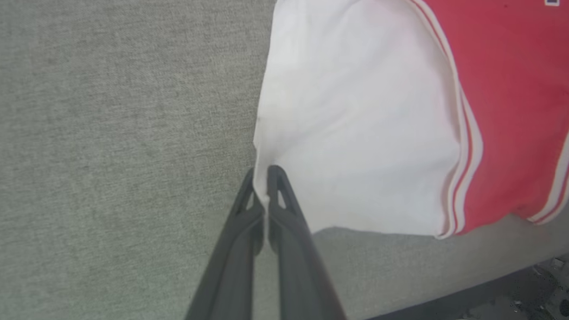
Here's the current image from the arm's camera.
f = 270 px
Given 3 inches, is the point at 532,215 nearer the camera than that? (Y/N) N
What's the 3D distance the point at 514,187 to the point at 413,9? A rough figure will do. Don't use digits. Five inches
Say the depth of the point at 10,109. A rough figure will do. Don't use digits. Five inches
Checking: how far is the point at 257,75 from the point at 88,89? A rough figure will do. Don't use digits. Three inches
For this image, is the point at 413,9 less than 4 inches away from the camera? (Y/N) N
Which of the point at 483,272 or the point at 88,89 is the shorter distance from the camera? The point at 88,89
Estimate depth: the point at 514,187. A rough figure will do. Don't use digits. Six inches
